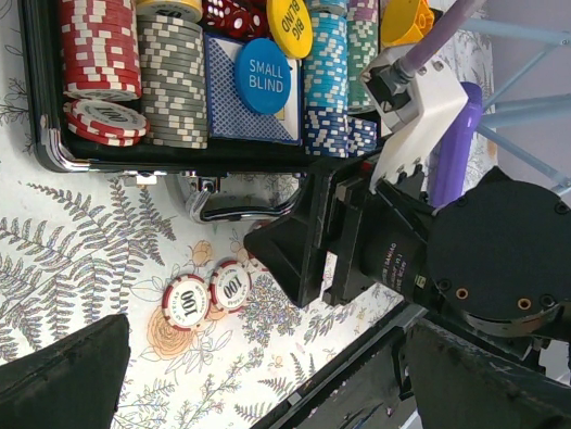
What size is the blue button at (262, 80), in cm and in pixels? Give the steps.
Real size: about 4.9 cm
Edges: (262, 38), (262, 113)
Size in the image = 113 - 38 = 75 px
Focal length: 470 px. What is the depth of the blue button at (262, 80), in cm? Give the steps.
Distance = focal length * real size / size in the image = 470 * 4.9 / 75 = 30.7 cm
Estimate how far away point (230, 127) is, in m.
0.310
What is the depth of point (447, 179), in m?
0.562
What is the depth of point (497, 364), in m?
0.102
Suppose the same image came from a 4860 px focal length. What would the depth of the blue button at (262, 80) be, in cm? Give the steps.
Distance = focal length * real size / size in the image = 4860 * 4.9 / 75 = 317.5 cm
